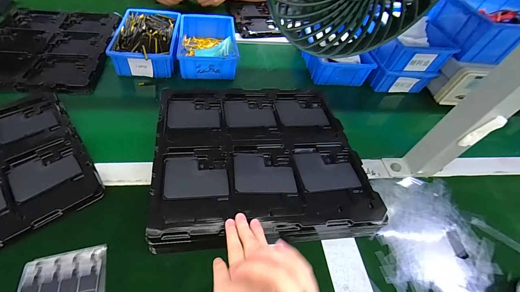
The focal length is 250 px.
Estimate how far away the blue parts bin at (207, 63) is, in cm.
62.4
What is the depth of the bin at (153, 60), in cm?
61.2
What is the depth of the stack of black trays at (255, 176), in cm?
42.8
